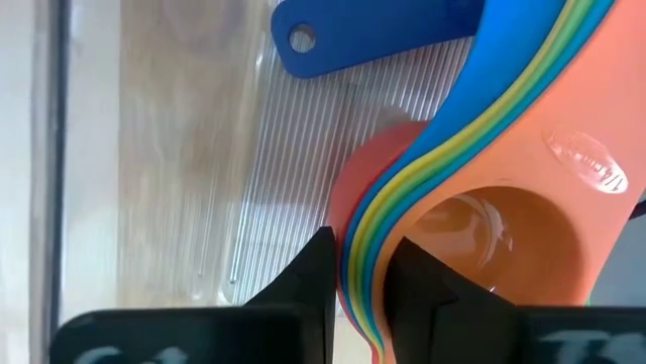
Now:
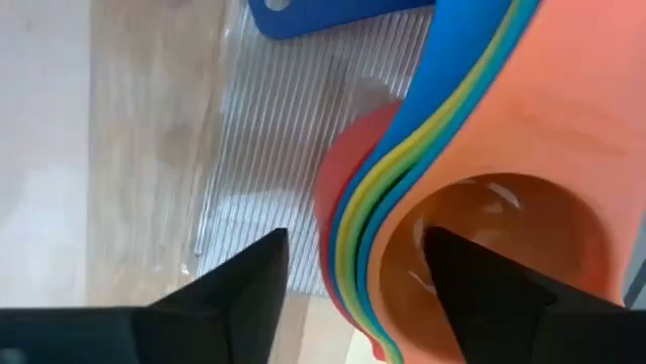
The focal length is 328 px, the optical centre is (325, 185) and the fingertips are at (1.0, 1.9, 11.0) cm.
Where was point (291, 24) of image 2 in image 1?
[317, 64]
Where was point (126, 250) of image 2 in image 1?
[154, 272]
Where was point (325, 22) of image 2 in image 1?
[350, 60]
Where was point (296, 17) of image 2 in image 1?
[321, 58]
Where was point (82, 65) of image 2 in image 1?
[112, 105]
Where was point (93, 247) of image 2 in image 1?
[124, 272]
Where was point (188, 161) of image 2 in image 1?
[210, 183]
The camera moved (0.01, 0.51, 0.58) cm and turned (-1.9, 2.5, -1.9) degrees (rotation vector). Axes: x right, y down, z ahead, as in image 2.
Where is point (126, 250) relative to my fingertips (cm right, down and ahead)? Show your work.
Match in image 1: (154, 272)
Lens distortion: small
Without the rotation = (154, 272) rotated by (1.9, -2.5, 1.9) degrees = (134, 256)
Parallax in x = 134 - 126 = 8 px, too small to triangulate
Depth ~ 14.8 cm
Right of the camera = (x - centre x) * depth / focal length = (126 - 325) * 14.8 / 328 = -9.0 cm
Down from the camera = (y - centre y) * depth / focal length = (250 - 185) * 14.8 / 328 = 2.9 cm
Offset = (right, down, depth) - fingertips = (-9.0, 2.9, 14.8) - (1.0, 1.9, 11.0) = (-10.0, 1.0, 3.8) cm
If I closed now, would that point be between the fingertips? no
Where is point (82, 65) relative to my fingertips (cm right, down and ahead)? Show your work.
Match in image 1: (112, 105)
Lens distortion: small
Without the rotation = (112, 105) rotated by (1.9, -2.5, 1.9) degrees = (92, 83)
Parallax in y = 83 - 65 = 18 px
Pixels from centre = 83 - 185 = -102 px
Depth = (focal length * move down - pixels from centre * move ahead) / parallax = (328 * 0.51 - (-102) * 0.58) / 18 = (167.28 - (-59.16)) / 18 = 226.44 / 18 = 12.6 cm
Right of the camera ~ -9.5 cm
Down from the camera ~ -4.7 cm
Offset = (right, down, depth) - fingertips = (-9.5, -4.7, 12.6) - (1.0, 1.9, 11.0) = (-10.5, -6.6, 1.6) cm
If I closed now, would that point be between the fingertips? no
